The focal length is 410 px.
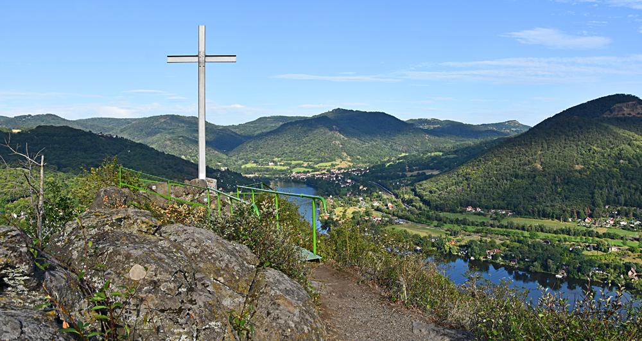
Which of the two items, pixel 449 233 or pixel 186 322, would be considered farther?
pixel 449 233

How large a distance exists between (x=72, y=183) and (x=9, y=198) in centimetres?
1055

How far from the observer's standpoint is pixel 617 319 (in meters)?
4.43

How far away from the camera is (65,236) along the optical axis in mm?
4309

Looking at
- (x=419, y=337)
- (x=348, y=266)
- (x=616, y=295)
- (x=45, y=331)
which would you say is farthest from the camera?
(x=348, y=266)

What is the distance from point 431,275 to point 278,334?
15.2ft

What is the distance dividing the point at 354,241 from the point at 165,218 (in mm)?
4188

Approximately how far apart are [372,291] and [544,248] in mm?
68742

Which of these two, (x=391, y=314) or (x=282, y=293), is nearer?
(x=282, y=293)

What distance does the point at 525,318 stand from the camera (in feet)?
17.4

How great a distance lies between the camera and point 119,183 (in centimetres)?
1154

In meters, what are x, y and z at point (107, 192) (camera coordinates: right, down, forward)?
(-4.55, 0.48, 8.84)

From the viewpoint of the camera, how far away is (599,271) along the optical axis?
52.1 metres

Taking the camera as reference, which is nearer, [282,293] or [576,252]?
[282,293]

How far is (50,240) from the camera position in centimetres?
436

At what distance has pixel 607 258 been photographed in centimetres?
5925

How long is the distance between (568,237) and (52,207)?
8473 cm

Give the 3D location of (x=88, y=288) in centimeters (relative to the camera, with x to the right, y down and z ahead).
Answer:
(-174, 89, 311)

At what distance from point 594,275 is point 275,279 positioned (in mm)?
4119

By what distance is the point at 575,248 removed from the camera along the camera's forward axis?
6544 centimetres

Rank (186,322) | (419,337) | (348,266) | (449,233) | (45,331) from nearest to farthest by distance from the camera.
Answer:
(45,331), (186,322), (419,337), (348,266), (449,233)

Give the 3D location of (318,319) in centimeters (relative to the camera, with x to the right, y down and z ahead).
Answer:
(-4, 189, 527)

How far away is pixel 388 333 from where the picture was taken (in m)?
6.14
